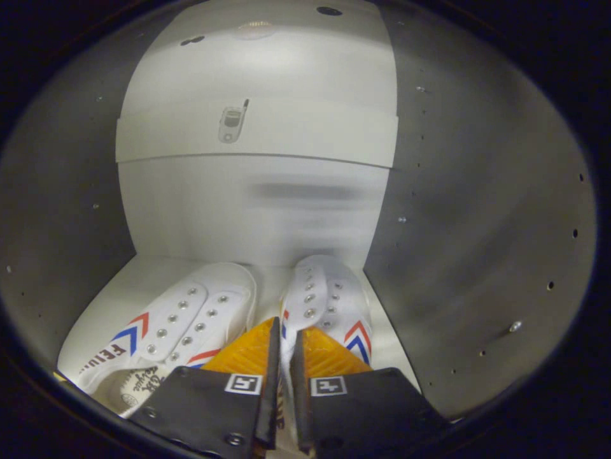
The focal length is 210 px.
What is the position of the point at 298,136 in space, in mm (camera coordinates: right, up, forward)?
(-7, 111, 197)

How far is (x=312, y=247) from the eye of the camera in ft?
0.845

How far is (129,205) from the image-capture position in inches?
8.09

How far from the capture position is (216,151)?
0.639 ft

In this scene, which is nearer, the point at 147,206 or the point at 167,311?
the point at 167,311

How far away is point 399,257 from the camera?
19.2 centimetres

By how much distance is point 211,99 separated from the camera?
0.548 ft

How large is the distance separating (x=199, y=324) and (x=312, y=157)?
0.204 metres

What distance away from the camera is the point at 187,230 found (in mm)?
232

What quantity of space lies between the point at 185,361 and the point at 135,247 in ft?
0.797

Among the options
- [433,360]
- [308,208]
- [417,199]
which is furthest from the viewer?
[308,208]

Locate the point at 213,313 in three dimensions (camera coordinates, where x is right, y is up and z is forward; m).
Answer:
(-0.069, -0.072, 0.135)

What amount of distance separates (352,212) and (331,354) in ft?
0.605

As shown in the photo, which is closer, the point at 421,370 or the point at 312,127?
the point at 421,370

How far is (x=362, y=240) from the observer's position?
0.258 meters

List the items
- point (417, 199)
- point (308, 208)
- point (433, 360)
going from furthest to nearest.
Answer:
point (308, 208), point (417, 199), point (433, 360)

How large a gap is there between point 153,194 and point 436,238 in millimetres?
303

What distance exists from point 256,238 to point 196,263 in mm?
93

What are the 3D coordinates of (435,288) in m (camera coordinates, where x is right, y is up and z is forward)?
(0.102, -0.051, 0.133)

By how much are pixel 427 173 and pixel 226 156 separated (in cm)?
19.7

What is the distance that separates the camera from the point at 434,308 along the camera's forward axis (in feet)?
0.422

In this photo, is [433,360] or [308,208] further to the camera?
[308,208]

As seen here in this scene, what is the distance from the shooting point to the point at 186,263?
0.244m
